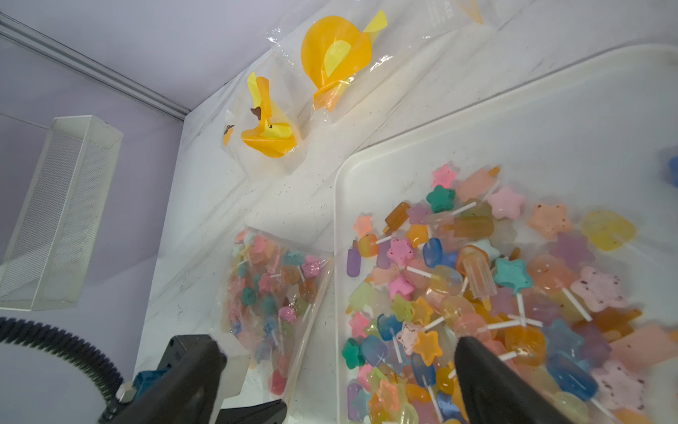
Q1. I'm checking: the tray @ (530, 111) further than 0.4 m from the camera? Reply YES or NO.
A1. NO.

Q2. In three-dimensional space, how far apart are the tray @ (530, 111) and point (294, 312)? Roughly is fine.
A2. 0.29 m.

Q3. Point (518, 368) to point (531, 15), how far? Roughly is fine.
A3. 0.26 m.

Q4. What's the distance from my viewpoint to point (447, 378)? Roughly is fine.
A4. 0.18 m.

